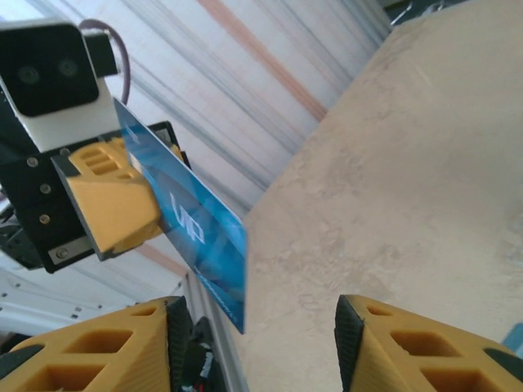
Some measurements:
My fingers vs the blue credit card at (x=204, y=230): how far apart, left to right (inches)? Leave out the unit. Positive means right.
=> -0.7
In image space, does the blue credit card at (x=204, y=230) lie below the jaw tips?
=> no
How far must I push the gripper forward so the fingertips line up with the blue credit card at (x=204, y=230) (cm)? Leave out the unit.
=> 1.3
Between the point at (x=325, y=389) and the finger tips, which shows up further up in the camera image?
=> the finger tips
